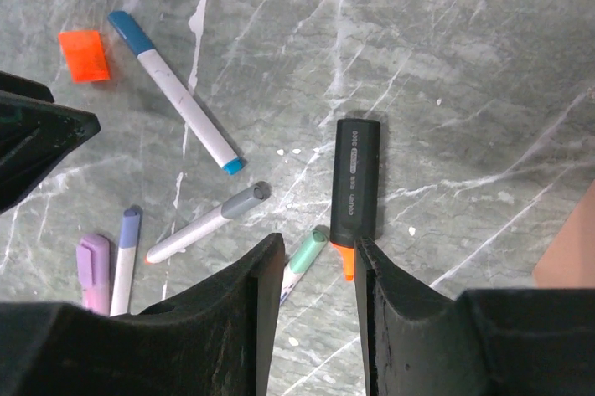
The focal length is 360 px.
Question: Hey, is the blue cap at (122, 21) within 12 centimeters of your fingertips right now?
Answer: Nope.

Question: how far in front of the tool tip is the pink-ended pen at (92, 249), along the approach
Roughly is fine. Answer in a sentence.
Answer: Along where the gripper points, the separation between its tips and the pink-ended pen at (92, 249) is 7 centimeters.

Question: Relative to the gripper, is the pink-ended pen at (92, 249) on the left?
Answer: Yep.

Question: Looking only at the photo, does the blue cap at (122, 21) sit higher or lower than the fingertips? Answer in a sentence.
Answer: In the photo, the blue cap at (122, 21) appears higher than the fingertips.

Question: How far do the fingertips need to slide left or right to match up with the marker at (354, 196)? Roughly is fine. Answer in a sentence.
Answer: To be in line with the marker at (354, 196), the fingertips should slide 2 centimeters to the right.

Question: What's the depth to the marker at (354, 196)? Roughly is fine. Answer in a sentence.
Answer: Along the camera's viewing axis, the marker at (354, 196) is 20 centimeters out.

